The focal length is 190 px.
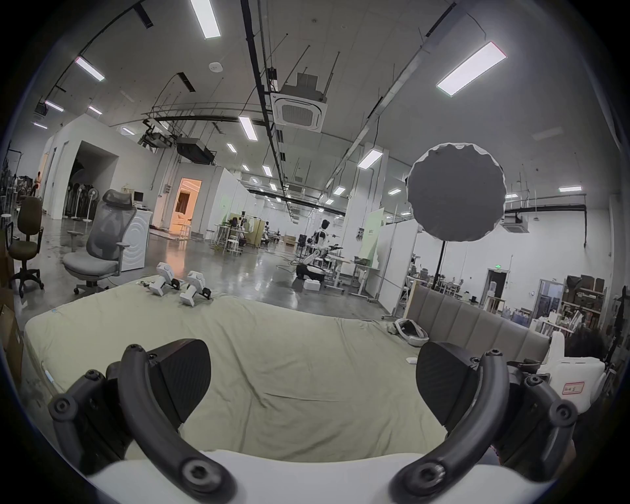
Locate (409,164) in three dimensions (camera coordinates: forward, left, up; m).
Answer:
(6.533, -3.936, 3.665)

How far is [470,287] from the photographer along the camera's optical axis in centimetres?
773.1

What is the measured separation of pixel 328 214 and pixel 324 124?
377.4cm

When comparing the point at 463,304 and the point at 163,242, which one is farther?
the point at 163,242

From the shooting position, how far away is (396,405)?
1.560 ft

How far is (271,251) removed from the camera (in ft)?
25.064

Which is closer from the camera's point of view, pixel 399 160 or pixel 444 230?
pixel 444 230

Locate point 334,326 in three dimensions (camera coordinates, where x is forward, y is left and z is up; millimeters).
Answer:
(1117, -123, -467)

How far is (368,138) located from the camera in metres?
5.809

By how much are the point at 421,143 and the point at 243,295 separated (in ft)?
22.298

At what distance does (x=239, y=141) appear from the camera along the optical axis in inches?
260.89

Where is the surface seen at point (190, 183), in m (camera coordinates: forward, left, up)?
(6.254, 5.126, 2.849)

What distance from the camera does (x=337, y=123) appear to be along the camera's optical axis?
5.468 m

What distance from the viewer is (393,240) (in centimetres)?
375.4

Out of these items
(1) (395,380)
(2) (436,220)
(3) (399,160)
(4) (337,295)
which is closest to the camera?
(1) (395,380)

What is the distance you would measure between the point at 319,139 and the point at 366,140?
73.65 inches

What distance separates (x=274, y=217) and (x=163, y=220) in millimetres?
4896

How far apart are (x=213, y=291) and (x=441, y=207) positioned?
70.82 inches

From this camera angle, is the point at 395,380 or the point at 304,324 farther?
the point at 304,324

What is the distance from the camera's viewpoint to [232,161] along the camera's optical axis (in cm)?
720.2

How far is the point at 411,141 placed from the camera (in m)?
5.068

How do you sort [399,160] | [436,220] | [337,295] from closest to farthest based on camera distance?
[436,220] < [337,295] < [399,160]

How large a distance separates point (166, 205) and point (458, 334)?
883.7cm
